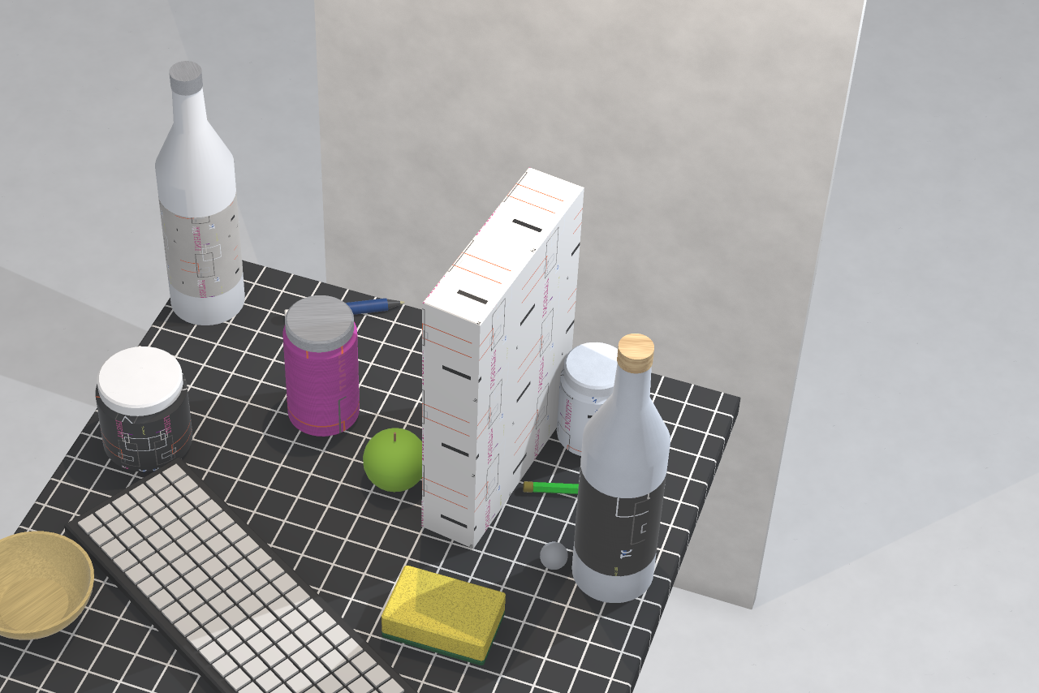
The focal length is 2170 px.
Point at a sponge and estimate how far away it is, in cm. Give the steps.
Pixel: (443, 615)
Endpoints: (388, 599), (497, 630)
Size in the image = √((497 - 388)² + (630 - 599)²) = 113 px
Actual size ≈ 10.2 cm
Distance = focal length · actual size / size in the image = 2170 · 10.2 / 113 = 195.9 cm
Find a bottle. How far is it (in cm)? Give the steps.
Pixel: (622, 483)
Endpoints: (581, 463), (665, 472)
Size in the image = √((665 - 581)² + (472 - 463)²) = 84 px
Actual size ≈ 7.4 cm
Distance = focal length · actual size / size in the image = 2170 · 7.4 / 84 = 191.2 cm
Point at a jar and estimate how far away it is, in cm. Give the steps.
Pixel: (143, 408)
Endpoints: (136, 346), (150, 471)
Size in the image = √((150 - 136)² + (471 - 346)²) = 126 px
Actual size ≈ 11.9 cm
Distance = focal length · actual size / size in the image = 2170 · 11.9 / 126 = 204.9 cm
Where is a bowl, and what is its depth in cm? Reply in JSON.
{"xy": [41, 583], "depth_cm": 197.9}
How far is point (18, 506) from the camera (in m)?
3.03
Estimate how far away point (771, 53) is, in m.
2.29
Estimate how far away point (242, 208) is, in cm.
346.4
